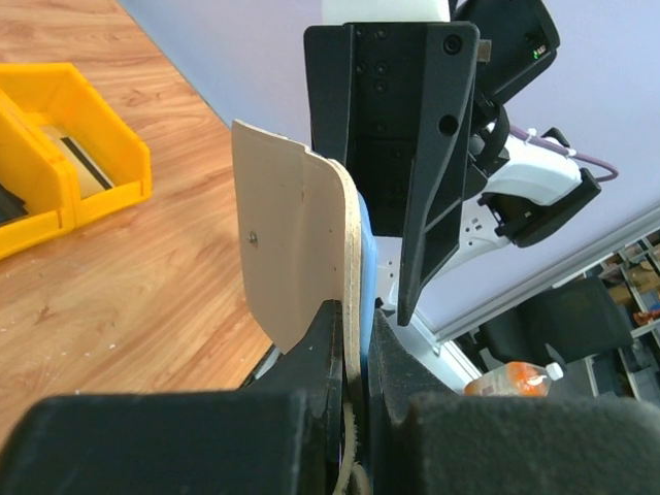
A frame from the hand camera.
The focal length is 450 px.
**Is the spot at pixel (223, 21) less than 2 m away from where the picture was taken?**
yes

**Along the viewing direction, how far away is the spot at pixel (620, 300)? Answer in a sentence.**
The camera is separated from the spot at pixel (620, 300) by 5691 mm.

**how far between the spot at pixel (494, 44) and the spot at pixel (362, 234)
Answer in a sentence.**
A straight line from the spot at pixel (494, 44) to the spot at pixel (362, 234) would be 190 mm long.

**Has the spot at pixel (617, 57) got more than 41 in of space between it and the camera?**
no

